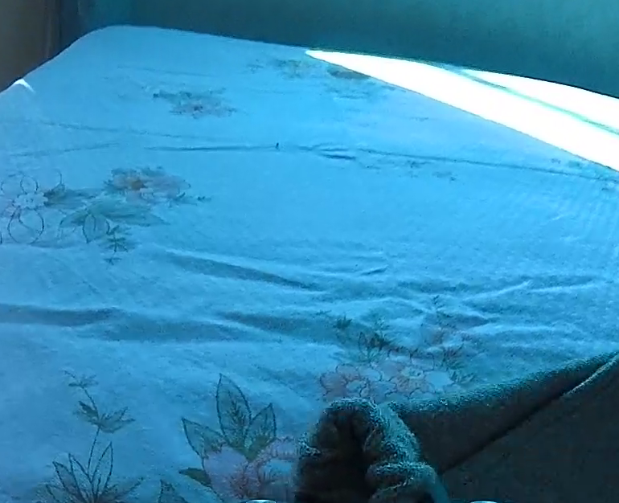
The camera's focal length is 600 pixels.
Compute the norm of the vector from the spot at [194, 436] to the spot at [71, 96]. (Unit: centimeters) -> approx. 49.9 centimeters
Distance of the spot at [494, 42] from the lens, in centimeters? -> approx. 147.5 centimeters
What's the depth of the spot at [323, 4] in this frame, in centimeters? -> approx. 139.9 centimeters
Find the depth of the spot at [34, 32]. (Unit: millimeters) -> approx. 1320 millimeters
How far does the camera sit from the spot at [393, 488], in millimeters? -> approx. 118 millimeters
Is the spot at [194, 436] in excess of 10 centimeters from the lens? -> yep
